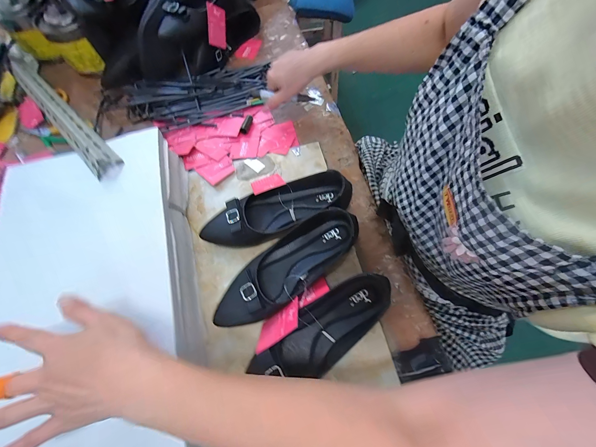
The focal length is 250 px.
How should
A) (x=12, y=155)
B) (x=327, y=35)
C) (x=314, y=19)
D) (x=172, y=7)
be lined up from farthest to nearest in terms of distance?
(x=327, y=35) > (x=314, y=19) > (x=12, y=155) > (x=172, y=7)

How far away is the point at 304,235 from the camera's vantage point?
40.3 cm

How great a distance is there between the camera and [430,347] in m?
0.35

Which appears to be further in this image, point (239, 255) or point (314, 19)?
point (314, 19)

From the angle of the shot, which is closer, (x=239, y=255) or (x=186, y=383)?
(x=186, y=383)

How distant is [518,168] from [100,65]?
861 millimetres

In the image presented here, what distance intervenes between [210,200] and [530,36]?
438 millimetres

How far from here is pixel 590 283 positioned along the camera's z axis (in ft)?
0.50

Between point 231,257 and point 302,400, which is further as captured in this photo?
point 231,257

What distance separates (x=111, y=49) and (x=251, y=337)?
0.73m

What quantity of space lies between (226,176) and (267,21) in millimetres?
540

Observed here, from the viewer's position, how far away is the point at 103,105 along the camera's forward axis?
24.35 inches

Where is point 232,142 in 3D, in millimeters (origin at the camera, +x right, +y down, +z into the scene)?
(-135, -165, 512)

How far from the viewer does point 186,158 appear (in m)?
0.50

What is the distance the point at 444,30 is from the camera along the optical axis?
357 millimetres

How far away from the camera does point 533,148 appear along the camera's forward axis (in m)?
0.18

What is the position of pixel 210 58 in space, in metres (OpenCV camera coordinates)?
(-0.204, -0.384, 0.584)

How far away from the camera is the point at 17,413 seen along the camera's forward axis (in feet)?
0.70

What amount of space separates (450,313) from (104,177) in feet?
1.97

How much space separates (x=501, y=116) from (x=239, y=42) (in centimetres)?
68.8

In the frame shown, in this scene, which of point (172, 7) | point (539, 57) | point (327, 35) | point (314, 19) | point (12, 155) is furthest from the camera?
point (327, 35)

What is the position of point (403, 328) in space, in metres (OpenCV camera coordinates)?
(0.156, 0.156, 0.370)

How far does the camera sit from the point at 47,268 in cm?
38.3
